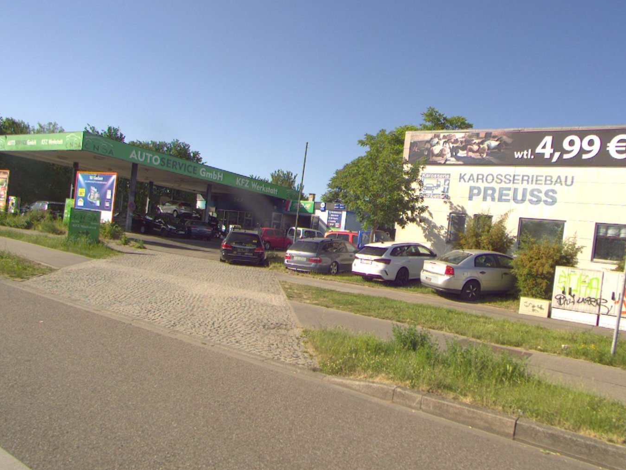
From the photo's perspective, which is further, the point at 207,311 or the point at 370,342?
the point at 207,311

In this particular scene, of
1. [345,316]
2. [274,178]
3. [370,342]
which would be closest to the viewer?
[370,342]

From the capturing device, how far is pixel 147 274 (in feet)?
47.4

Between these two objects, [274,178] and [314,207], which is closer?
[314,207]

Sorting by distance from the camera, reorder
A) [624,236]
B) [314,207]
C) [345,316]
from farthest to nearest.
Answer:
[314,207], [624,236], [345,316]

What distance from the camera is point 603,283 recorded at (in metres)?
11.1

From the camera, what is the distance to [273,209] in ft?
148

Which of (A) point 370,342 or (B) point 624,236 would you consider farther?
(B) point 624,236

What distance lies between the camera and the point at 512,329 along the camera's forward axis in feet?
31.3

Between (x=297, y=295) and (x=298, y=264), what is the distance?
4876mm

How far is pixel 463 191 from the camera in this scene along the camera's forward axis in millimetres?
18955

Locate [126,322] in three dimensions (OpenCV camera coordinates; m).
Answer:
(-3.16, 1.44, 8.13)

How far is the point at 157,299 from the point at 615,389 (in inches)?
346

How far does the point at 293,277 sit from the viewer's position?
17.2 meters

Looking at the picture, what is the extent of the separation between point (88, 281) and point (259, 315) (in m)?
5.55

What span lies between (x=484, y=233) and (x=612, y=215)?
179 inches

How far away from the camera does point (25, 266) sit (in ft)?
44.4

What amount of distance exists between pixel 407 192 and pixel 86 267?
11.7 meters

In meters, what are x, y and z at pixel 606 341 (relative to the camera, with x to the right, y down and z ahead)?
(5.98, 2.07, 8.72)

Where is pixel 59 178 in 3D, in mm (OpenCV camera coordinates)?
(-28954, -6131, 56646)

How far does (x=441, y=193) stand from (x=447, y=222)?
125cm

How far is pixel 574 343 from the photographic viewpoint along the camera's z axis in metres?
8.70

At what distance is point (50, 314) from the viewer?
8108 millimetres
